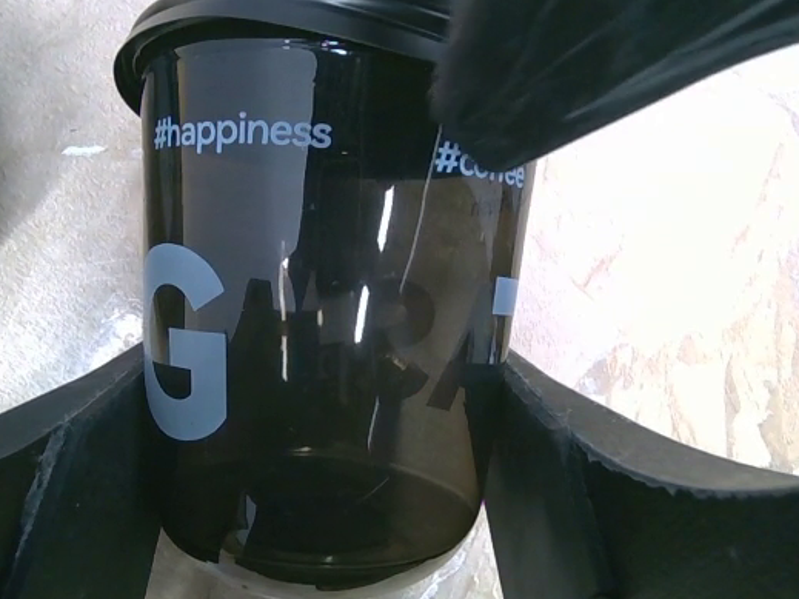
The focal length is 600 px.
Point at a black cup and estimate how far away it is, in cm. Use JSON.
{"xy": [336, 254], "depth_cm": 9.0}
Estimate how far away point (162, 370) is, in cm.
10.2
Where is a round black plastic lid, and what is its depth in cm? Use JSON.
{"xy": [384, 0], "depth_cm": 8.6}
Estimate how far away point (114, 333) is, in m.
0.148
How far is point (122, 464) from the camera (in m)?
0.104
